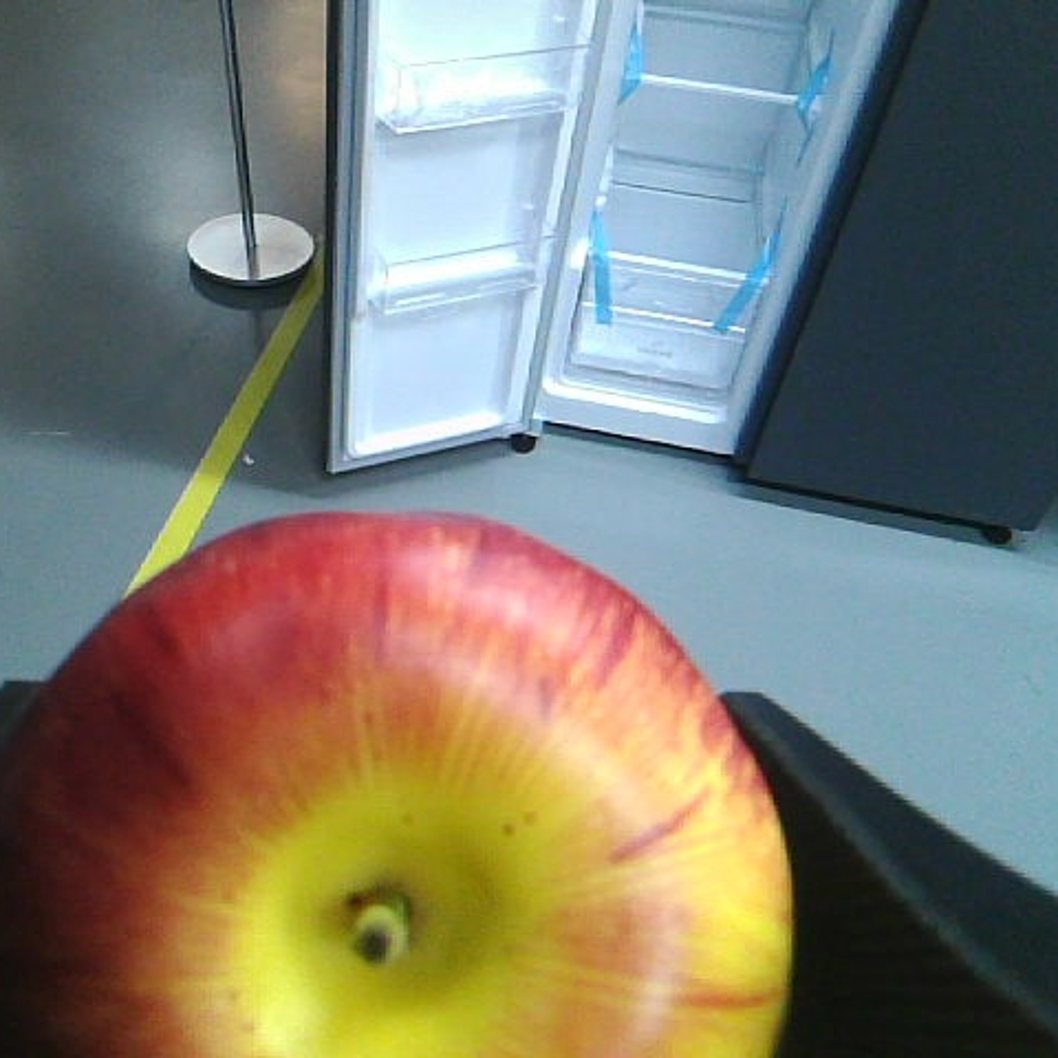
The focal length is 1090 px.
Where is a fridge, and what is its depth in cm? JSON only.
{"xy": [580, 188], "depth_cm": 161.8}
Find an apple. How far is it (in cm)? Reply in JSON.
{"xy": [380, 783], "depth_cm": 8.7}
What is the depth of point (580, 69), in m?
1.436
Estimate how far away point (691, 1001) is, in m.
0.083
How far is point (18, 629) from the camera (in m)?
1.605
